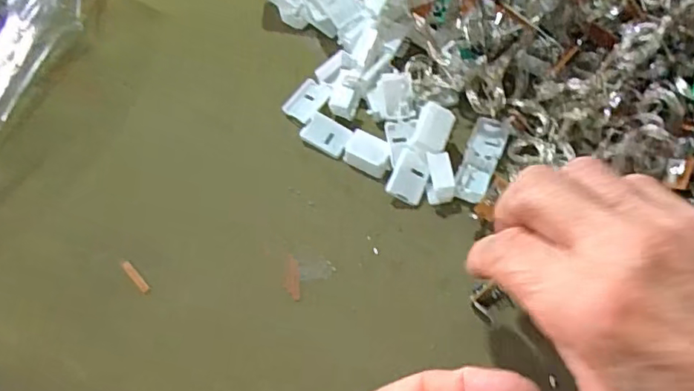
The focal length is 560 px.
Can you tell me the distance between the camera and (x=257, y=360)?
0.276 m

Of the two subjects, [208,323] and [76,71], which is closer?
[208,323]

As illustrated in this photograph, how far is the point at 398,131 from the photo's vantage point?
317mm

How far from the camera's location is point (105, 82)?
1.165 feet

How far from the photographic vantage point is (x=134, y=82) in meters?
0.355

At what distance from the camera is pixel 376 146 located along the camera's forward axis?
314 millimetres

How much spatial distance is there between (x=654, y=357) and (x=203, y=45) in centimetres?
31.5

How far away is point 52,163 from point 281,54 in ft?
0.509

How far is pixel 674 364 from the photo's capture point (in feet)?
0.520

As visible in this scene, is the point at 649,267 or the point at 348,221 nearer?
the point at 649,267

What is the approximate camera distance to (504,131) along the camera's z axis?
32.8cm

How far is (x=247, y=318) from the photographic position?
285 millimetres

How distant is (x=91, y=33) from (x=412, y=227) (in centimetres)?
25.4

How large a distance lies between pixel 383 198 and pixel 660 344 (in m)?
0.173

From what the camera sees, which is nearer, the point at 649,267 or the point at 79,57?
the point at 649,267

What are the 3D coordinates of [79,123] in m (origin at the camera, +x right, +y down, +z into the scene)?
(-0.165, -0.045, 0.344)

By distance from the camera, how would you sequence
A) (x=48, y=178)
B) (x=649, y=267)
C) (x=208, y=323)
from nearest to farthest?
1. (x=649, y=267)
2. (x=208, y=323)
3. (x=48, y=178)

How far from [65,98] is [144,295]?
14.8 centimetres

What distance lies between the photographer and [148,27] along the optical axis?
0.382 metres

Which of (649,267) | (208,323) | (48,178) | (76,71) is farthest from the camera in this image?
(76,71)

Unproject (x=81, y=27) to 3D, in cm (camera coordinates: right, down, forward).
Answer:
(-17.9, -11.3, 37.6)

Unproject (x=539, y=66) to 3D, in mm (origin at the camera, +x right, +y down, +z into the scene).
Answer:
(116, -78, 338)

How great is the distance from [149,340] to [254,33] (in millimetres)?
211
